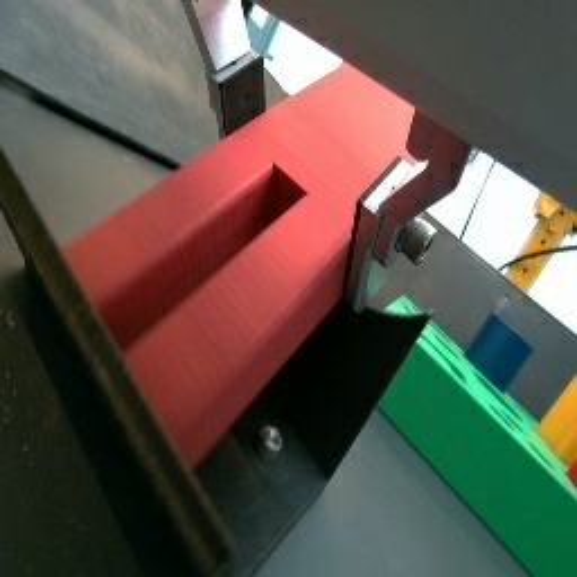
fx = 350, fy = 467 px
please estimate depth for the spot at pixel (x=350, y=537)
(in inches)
Around 5.8 in.
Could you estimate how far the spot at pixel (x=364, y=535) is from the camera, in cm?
Around 15.3 cm.
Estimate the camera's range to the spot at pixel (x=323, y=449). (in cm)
Around 15.3 cm.
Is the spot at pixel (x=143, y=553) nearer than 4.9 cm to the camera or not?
No.
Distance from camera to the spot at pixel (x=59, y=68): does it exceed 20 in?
No.
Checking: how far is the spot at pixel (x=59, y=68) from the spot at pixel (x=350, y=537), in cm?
Around 32.1 cm.
